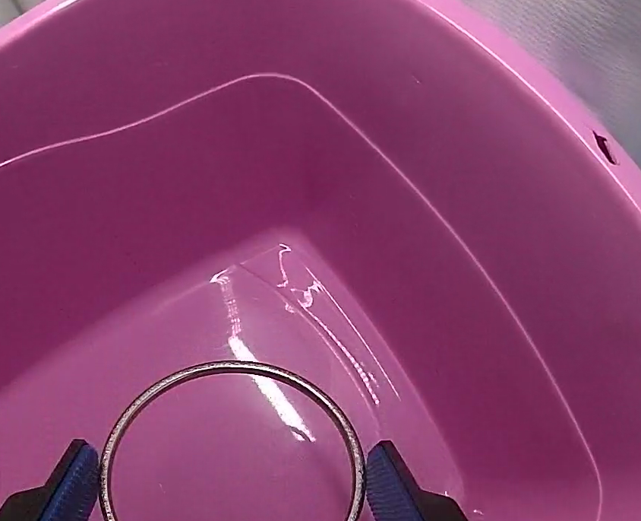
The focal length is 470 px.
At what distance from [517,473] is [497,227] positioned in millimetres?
106

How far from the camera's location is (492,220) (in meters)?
0.135

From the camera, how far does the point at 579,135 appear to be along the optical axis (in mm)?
96

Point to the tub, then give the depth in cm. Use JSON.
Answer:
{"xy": [608, 201], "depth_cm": 9.5}

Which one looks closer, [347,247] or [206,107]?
[206,107]

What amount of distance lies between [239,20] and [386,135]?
0.220ft

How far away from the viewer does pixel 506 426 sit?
6.75 inches

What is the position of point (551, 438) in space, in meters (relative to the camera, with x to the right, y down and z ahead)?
(0.085, 0.058, 0.144)

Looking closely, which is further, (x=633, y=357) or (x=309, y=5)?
(x=309, y=5)

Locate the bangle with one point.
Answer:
[115, 430]

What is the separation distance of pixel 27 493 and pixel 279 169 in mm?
189

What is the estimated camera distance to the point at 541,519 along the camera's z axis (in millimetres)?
143

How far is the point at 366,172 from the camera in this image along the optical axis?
184mm

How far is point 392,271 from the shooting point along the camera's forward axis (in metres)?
0.211

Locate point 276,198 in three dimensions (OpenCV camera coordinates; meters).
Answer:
(-0.023, -0.034, 0.255)

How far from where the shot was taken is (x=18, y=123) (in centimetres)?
13.5

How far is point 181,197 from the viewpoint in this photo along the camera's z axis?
218mm

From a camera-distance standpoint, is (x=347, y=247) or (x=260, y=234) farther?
(x=260, y=234)

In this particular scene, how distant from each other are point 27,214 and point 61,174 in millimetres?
24
